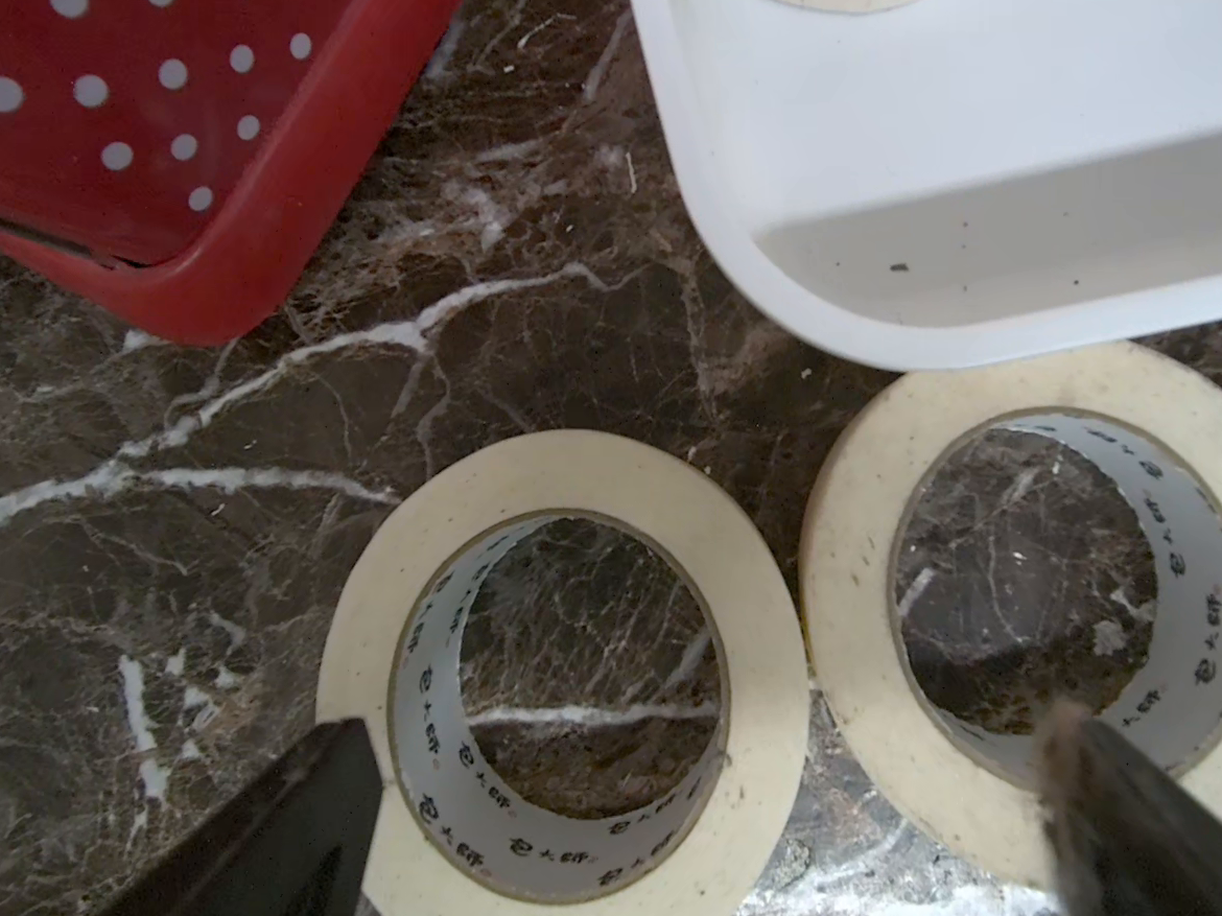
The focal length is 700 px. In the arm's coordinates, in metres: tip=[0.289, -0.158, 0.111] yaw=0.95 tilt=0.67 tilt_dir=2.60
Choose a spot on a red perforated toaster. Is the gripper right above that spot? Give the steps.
Red perforated toaster: at (41, 2)
Spot straight below the gripper: (727, 653)
Gap right in the picture ~ -0.122 m
Gap up in the picture ~ 0.116 m
Picture right, in the arm's axes = (cos(yaw), sin(yaw)) = (cos(0.95), sin(0.95)) = (0.582, 0.813)
Picture up, in the arm's axes = (-sin(yaw), cos(yaw)) = (-0.813, 0.582)
Move = gap right * picture right + gap up * picture up = -0.122 * (0.582, 0.813) + 0.116 * (-0.813, 0.582) = (-0.165, -0.032) m
Goal = tip + move = (0.289, -0.158) + (-0.165, -0.032) = (0.124, -0.190) m
Length of the move = sqrt((-0.165)**2 + (-0.032)**2) = 0.168 m
Lined up (within 0.02 m)? 0.168 >= 0.02, so no
